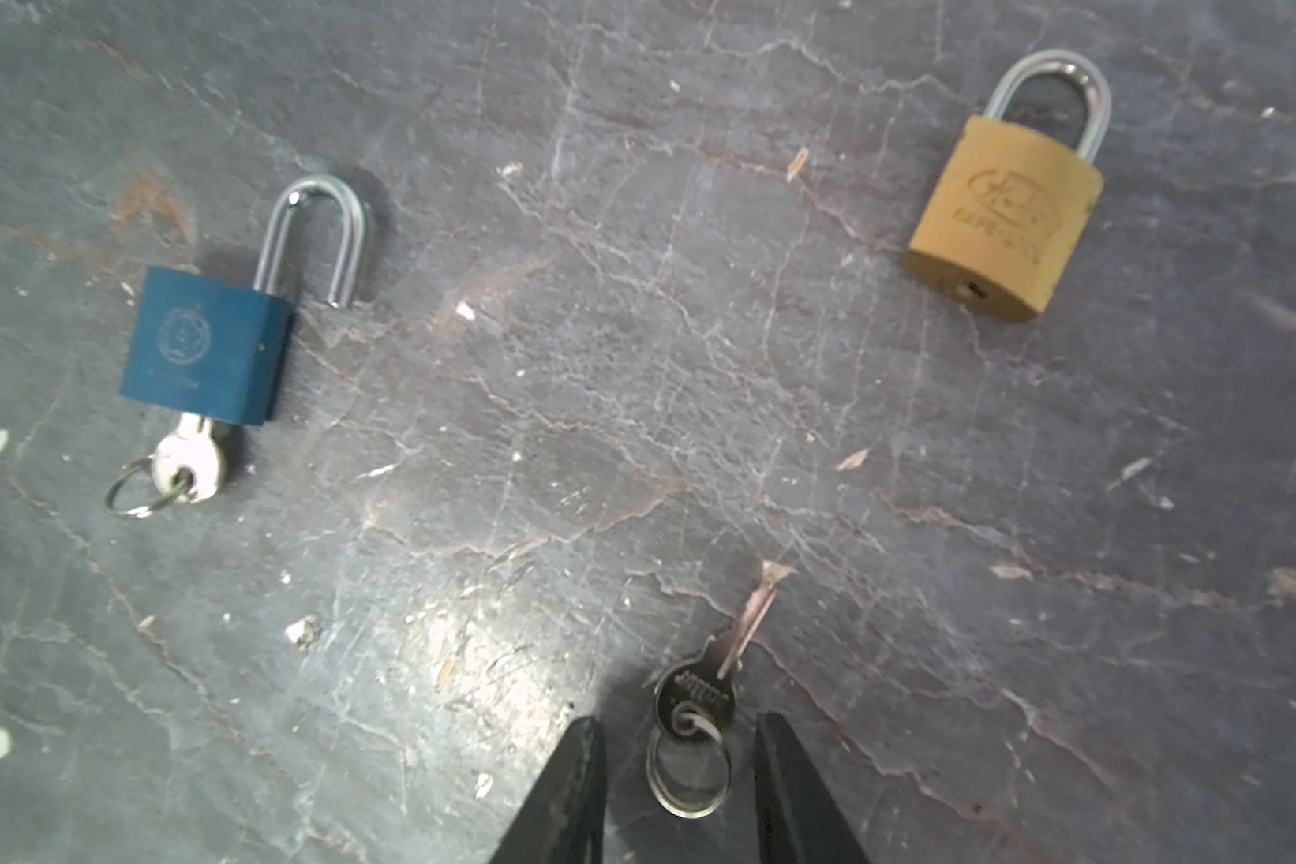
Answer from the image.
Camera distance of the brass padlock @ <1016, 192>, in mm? 88
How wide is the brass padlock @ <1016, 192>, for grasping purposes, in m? 0.024
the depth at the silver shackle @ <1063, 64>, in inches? 3.7
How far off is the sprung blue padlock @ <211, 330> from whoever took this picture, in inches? 3.9
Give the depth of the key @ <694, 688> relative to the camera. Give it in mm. 98
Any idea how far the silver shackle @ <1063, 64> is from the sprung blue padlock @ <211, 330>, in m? 0.163
